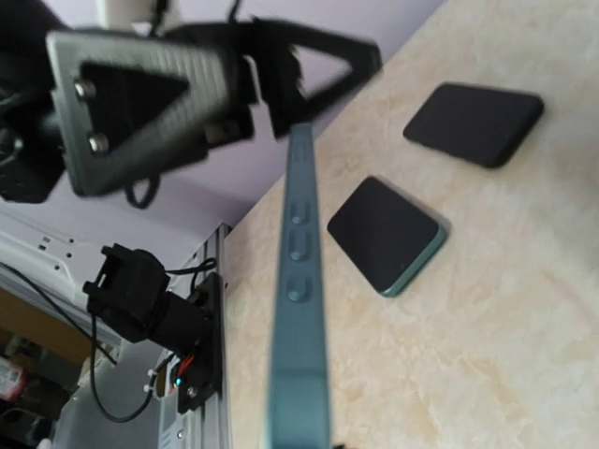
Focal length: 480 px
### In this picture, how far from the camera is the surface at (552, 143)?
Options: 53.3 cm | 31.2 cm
31.2 cm

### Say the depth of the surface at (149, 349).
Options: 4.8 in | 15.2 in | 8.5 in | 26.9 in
26.9 in

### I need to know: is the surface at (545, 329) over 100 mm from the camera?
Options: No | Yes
Yes

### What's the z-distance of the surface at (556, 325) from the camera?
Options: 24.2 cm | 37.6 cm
24.2 cm

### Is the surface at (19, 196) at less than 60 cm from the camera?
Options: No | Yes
Yes

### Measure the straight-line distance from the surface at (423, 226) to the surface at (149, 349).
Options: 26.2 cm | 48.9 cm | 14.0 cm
48.9 cm

